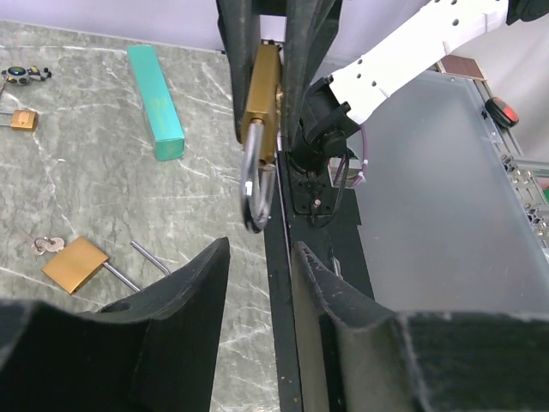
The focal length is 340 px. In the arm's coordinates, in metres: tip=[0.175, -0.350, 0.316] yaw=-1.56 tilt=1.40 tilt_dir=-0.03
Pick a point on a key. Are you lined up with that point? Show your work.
Key: at (47, 246)
Going straight down, the gripper lands at: (260, 248)
Error right in the picture ≈ -0.203 m
Error up in the picture ≈ 0.093 m
Picture right, in the arm's axes = (cos(yaw), sin(yaw)) = (cos(-1.56), sin(-1.56)) = (0.011, -1.000)
Picture up, in the arm's axes = (-sin(yaw), cos(yaw)) = (1.000, 0.011)
Move = error right × picture right + error up × picture up = -0.203 × (0.011, -1.000) + 0.093 × (1.000, 0.011) = (0.091, 0.204) m
Target = tip + move = (0.175, -0.350) + (0.091, 0.204) = (0.266, -0.146) m
Length of the move = √(0.091² + 0.204²) = 0.223 m
Lined up (within 0.02 m)? 0.223 ≥ 0.02, so no
